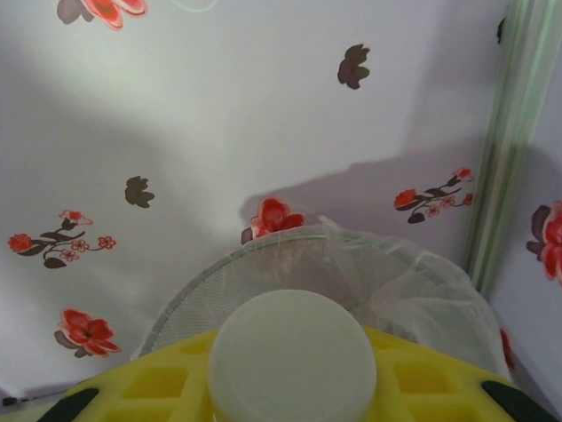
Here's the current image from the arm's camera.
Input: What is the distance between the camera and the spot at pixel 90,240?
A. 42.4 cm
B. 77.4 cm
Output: A. 42.4 cm
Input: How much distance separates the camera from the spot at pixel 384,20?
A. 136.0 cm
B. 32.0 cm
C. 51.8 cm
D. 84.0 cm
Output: B. 32.0 cm
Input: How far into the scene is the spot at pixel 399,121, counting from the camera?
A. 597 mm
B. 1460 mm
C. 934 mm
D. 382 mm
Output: D. 382 mm
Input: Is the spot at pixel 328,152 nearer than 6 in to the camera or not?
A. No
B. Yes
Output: A. No
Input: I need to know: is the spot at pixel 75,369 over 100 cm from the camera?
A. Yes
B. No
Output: B. No
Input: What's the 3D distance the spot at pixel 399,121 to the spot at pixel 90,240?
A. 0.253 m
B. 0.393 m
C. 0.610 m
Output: B. 0.393 m
